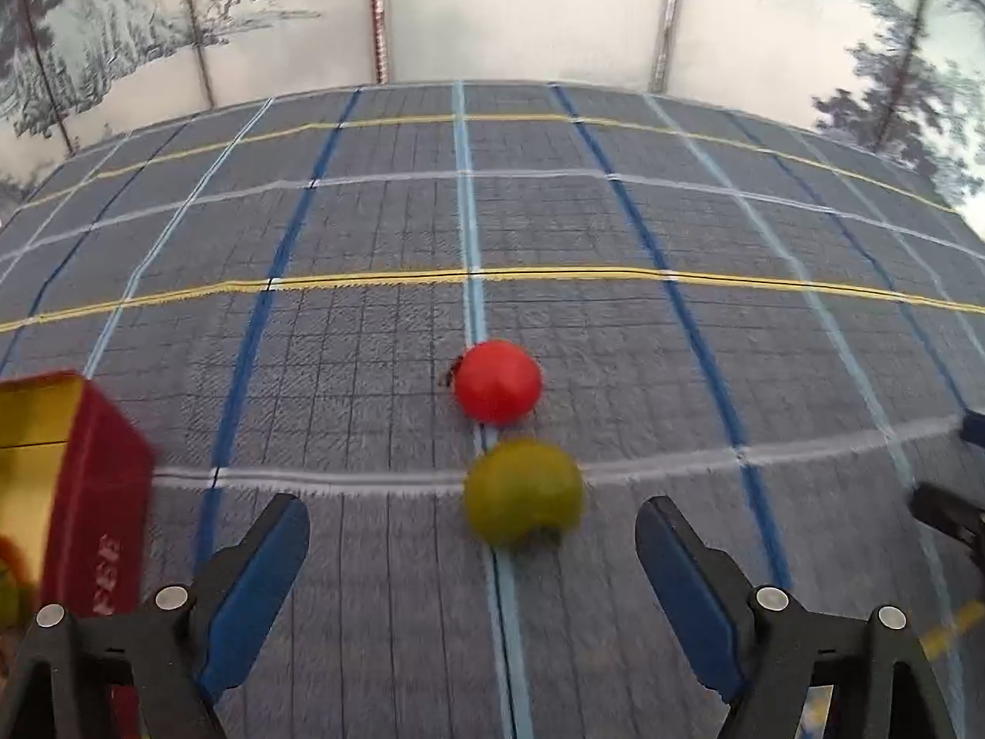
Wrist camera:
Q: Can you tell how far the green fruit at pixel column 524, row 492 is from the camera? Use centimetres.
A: It's about 12.9 centimeters away.
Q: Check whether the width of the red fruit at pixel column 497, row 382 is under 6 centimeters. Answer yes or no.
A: Yes.
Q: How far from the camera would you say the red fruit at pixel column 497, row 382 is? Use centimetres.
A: Roughly 16.2 centimeters.
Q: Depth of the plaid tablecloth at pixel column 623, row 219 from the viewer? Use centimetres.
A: I'd say 27.0 centimeters.
